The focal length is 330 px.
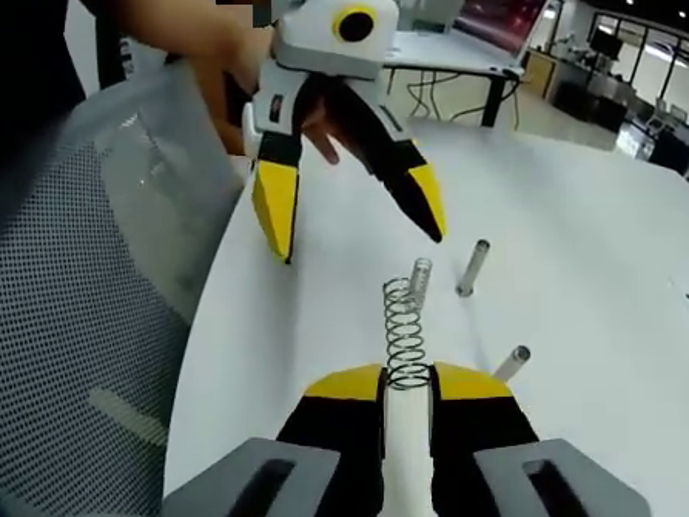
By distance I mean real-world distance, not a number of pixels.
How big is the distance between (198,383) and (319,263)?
15.4 cm

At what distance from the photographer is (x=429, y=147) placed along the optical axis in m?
0.51

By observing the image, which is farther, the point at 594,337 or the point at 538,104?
the point at 538,104

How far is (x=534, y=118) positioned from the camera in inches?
120.54

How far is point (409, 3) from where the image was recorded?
3.95 metres

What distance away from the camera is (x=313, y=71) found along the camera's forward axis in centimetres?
19.0

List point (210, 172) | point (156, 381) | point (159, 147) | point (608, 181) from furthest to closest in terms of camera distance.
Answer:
point (608, 181) > point (210, 172) > point (159, 147) > point (156, 381)

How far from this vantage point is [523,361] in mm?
172

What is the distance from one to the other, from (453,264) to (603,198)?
379 millimetres

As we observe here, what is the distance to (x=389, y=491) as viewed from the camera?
163mm

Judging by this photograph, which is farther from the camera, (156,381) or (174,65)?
(174,65)

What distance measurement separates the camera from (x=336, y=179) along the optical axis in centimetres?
41.2

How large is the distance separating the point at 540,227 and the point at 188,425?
0.42 m

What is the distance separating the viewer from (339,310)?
0.27 m

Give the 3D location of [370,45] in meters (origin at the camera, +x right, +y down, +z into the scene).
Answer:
(0.012, -0.134, 0.176)

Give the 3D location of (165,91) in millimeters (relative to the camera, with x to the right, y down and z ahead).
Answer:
(-190, -159, 267)

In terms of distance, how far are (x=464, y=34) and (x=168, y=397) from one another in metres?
0.80
